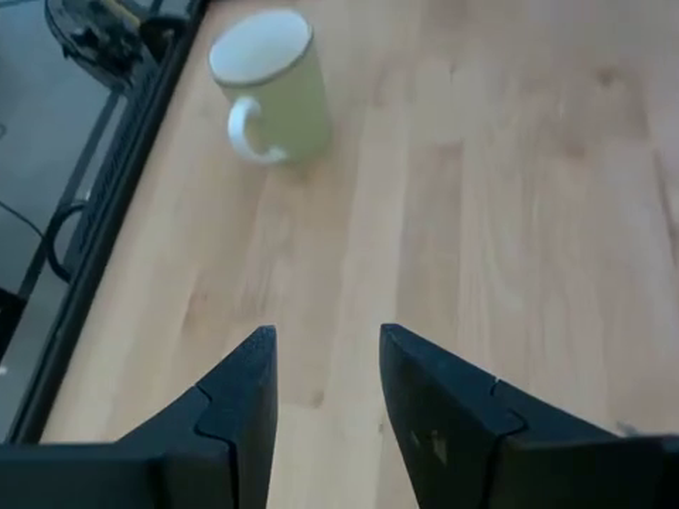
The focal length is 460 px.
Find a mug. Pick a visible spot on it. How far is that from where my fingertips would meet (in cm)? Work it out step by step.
Where the fingertips would meet: pixel (324, 339), depth ~ 11.0 cm
Mug: pixel (265, 62), depth ~ 36.8 cm
Forward = object depth - fingertip depth = 36.8 - 11.0 = 25.8 cm
Right of the fingertips ~ -2.4 cm
Down from the fingertips ~ -17.7 cm
Straight-line distance = sqrt(forward**2 + right**2 + down**2) = sqrt(25.8**2 + (-2.4)**2 + (-17.7)**2) = 31.4 cm
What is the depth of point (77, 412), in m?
0.410
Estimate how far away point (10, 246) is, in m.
1.853
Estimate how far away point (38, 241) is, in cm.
181.6
